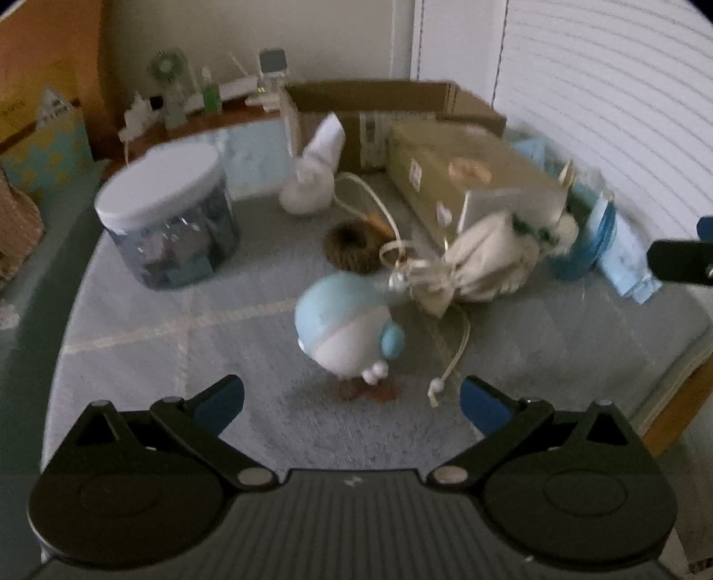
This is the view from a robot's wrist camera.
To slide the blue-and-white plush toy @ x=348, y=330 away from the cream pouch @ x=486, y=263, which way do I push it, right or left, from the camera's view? Left.
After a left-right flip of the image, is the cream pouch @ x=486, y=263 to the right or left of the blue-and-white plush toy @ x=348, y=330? Left.
